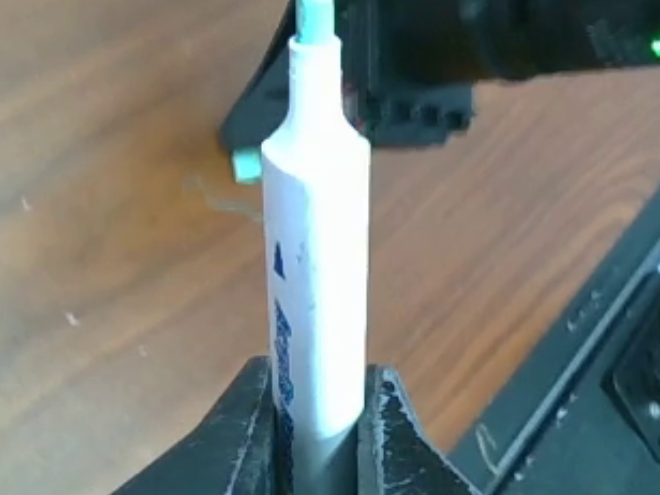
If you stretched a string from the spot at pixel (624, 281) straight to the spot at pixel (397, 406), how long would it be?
approx. 48.8 centimeters
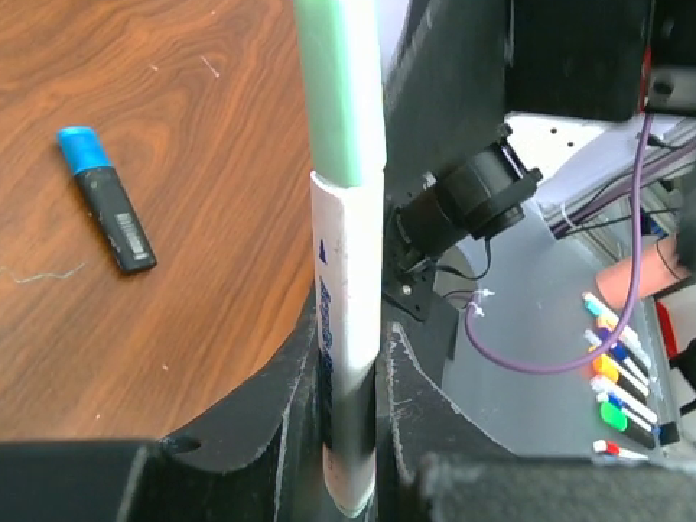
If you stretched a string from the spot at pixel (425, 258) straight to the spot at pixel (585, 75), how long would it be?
approx. 40.1 centimeters
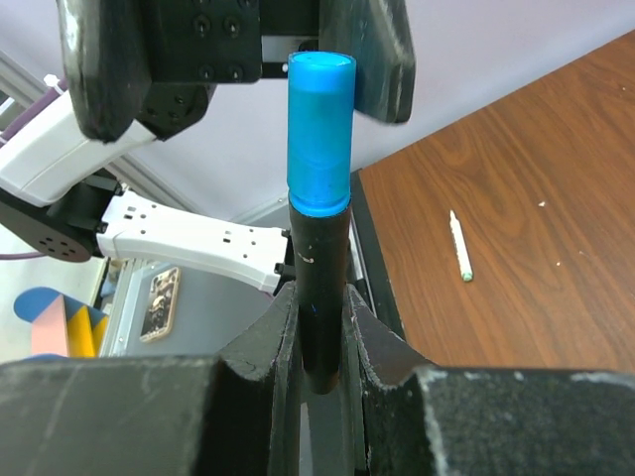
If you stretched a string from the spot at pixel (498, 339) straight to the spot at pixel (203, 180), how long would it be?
approx. 55.7 centimeters
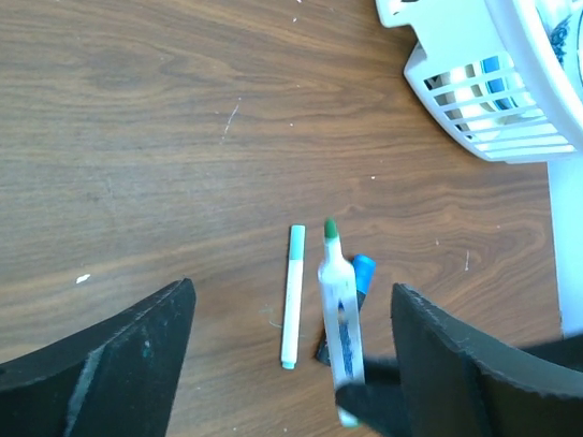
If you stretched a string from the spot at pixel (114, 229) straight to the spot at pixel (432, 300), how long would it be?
approx. 34.1 centimeters
